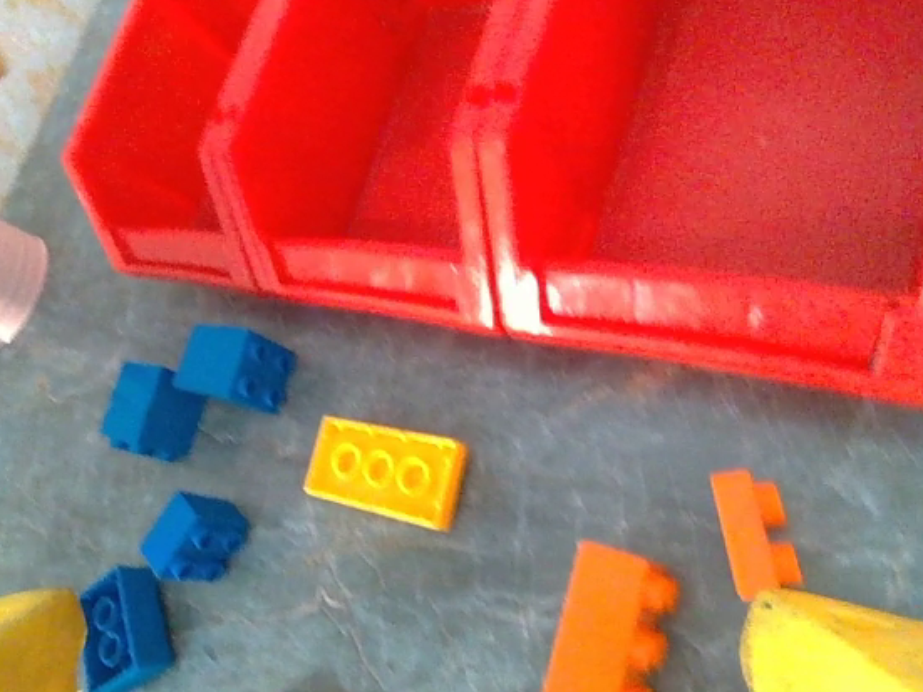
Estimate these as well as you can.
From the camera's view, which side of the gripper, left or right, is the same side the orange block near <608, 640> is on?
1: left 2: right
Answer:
2: right
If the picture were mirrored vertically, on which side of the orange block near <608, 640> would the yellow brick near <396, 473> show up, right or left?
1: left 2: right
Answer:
1: left
